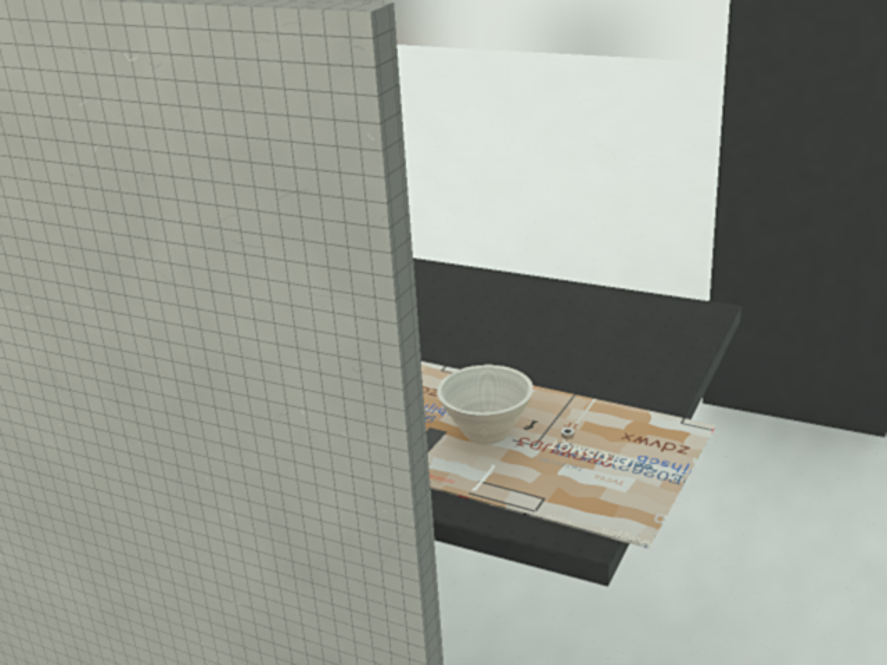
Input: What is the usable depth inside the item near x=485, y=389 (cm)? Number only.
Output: 5.2
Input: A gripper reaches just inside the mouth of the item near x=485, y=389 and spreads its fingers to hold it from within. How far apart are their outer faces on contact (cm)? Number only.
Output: 9.6
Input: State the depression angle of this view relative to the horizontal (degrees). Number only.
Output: 28
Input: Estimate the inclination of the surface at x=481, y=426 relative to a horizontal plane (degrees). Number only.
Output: 64
